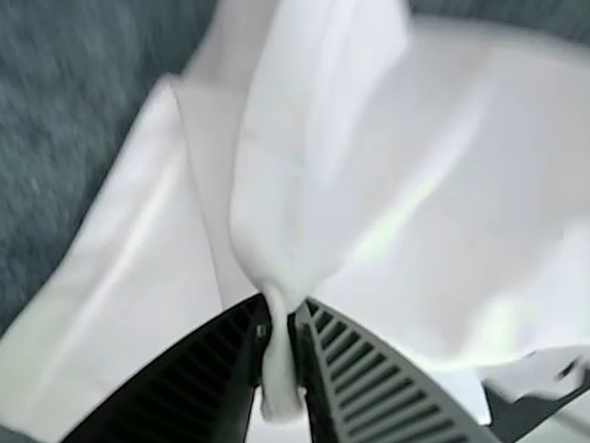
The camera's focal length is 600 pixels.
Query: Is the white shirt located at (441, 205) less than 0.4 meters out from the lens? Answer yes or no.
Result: yes
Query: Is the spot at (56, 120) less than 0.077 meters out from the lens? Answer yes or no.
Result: no
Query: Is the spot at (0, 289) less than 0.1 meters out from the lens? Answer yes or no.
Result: no
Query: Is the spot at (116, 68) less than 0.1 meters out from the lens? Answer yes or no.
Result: no
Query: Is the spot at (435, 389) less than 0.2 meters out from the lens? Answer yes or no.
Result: yes
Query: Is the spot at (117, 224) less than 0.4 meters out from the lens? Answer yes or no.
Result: yes
